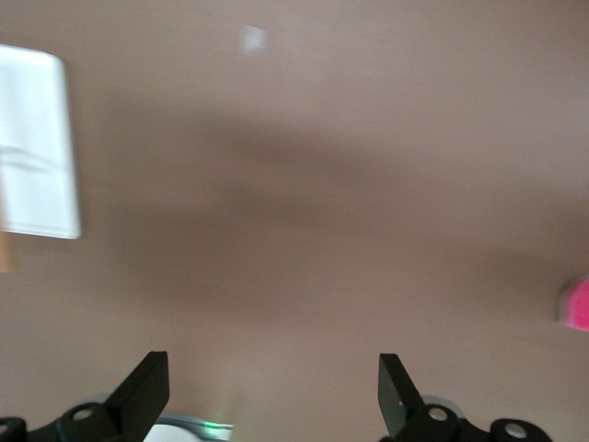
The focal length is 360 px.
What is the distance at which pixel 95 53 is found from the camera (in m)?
0.420

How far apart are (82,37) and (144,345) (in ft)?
1.510

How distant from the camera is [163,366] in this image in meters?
0.145

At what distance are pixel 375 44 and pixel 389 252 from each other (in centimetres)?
28.5

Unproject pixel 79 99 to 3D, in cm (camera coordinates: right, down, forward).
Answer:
(-27.1, -15.6, 44.0)

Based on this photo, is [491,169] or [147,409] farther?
[491,169]

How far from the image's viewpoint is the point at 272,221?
1.681 ft

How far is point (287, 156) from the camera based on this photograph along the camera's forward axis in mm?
475

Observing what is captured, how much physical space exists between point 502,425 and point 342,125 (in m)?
0.408

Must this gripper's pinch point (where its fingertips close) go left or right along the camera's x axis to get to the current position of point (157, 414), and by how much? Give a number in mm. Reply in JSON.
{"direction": "left", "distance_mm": 44}

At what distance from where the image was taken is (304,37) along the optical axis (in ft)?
1.375

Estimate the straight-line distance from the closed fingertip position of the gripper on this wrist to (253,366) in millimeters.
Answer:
496

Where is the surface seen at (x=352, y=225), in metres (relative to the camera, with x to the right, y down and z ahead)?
(0.079, 0.000, 0.518)

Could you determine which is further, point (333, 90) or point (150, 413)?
point (333, 90)

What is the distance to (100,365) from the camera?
0.611 meters

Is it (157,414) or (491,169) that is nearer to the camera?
(157,414)

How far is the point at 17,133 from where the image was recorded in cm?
44.9

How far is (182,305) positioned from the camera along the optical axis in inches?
22.27

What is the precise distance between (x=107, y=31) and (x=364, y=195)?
376mm

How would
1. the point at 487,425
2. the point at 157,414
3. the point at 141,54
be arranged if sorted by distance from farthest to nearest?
the point at 487,425 > the point at 141,54 > the point at 157,414

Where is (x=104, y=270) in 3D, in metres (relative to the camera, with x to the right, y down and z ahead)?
(-0.292, 0.068, 0.536)

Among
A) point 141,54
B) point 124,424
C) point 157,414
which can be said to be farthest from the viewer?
point 141,54

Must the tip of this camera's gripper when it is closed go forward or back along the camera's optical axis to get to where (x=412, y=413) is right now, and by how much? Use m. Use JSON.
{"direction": "back", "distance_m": 0.053}

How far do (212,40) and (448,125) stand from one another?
1.032ft

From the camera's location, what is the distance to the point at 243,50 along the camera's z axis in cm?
42.3

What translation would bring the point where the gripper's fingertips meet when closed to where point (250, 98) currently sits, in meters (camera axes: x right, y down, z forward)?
(-0.048, -0.220, 0.281)

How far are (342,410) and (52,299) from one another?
0.537m
